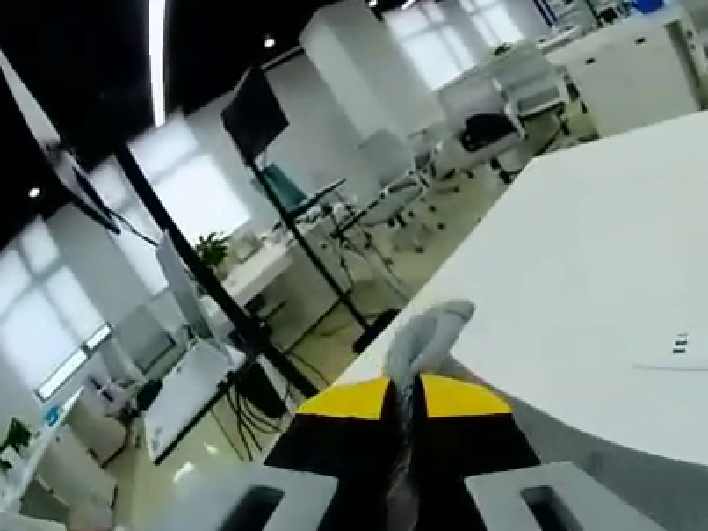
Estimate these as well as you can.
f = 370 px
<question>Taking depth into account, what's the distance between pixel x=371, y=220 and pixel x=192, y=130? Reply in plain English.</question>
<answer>296 cm or so.</answer>
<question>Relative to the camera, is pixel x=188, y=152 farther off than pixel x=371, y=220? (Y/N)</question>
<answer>Y</answer>
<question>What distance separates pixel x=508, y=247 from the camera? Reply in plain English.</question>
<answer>The depth is 63 cm.</answer>
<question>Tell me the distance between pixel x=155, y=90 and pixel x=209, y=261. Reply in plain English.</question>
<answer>Approximately 200 cm.</answer>
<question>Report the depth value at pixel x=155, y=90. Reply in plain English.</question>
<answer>It's about 323 cm away.</answer>
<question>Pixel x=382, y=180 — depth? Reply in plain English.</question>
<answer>Depth: 347 cm.</answer>
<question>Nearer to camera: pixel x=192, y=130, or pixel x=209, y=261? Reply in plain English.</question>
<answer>Pretty sure it's pixel x=209, y=261.</answer>
